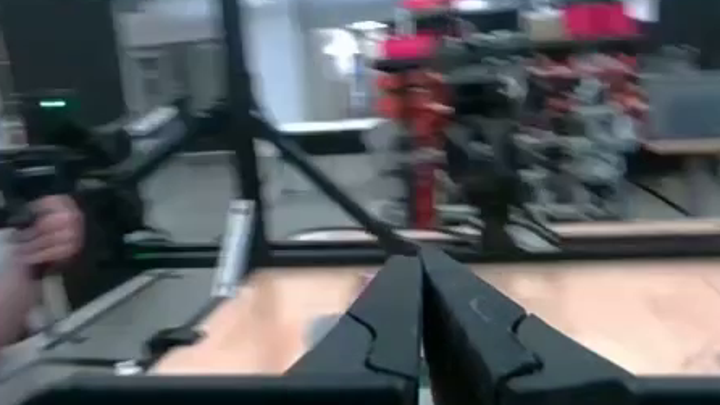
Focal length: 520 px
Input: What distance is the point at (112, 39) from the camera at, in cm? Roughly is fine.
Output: Approximately 296 centimetres.
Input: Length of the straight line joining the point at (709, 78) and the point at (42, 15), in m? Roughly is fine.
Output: I'd say 2.98 metres.
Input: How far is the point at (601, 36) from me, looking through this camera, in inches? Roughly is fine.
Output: Close to 79 inches.
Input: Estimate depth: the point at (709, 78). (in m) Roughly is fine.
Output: The camera is 1.96 metres from the point at (709, 78).
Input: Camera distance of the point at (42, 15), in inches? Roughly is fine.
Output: 99 inches.
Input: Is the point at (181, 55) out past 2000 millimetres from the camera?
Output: yep
